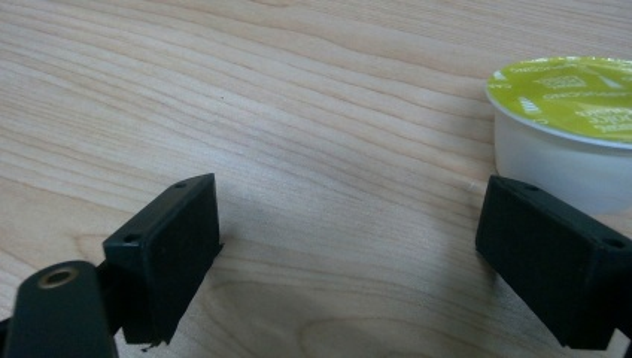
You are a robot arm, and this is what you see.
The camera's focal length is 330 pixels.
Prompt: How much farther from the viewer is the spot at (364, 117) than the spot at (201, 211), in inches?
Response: About 1.8 inches further away.

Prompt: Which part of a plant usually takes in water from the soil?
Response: The roots

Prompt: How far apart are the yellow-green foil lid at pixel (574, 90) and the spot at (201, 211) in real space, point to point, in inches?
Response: approx 4.0 inches

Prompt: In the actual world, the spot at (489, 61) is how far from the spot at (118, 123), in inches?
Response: I'd say 6.0 inches.

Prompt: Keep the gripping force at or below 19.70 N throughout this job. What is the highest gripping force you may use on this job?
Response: The highest gripping force I may use is 19.70 N.

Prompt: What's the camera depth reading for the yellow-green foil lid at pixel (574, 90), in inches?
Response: It's 3.4 inches away.

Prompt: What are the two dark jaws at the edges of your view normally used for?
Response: Gripping and holding objects

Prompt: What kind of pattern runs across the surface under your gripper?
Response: Wavy wood grain

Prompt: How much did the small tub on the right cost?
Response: Can't tell from the photo

